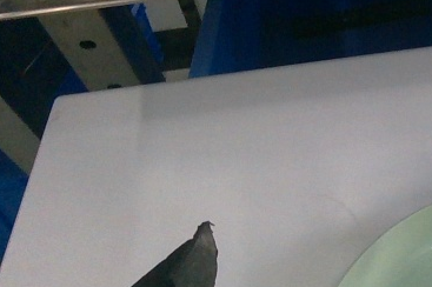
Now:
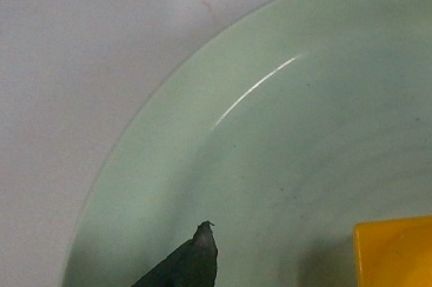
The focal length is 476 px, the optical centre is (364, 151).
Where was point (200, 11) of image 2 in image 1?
[349, 220]
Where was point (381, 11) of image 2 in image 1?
out of view
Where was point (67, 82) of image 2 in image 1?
[260, 272]
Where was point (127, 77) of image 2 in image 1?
[302, 266]
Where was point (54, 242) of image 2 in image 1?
out of view
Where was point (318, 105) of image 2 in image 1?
out of view
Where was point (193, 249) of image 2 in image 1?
on the gripper
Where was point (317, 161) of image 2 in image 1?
out of view
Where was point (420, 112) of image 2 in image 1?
out of view
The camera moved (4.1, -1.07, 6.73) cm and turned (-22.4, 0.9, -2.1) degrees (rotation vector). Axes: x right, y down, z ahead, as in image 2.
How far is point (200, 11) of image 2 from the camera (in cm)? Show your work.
Match in image 1: (349, 220)
Lens distortion: small
With the camera's turn undone = (349, 220) rotated by (22.4, -0.9, 2.1) degrees = (342, 30)
Disparity in x = 342 - 200 = 142 px
Pixels from centre = 342 - 364 = -22 px
Depth = (focal length · move right - pixels from centre · move ahead) / disparity = (476 · 4.1 - (-22) · 6.73) / 142 = (1951.6 - (-148.06)) / 142 = 2099.66 / 142 = 14.8 cm
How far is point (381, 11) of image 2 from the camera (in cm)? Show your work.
Match in image 1: out of view, so can't triangulate
Depth ≈ 13.5 cm
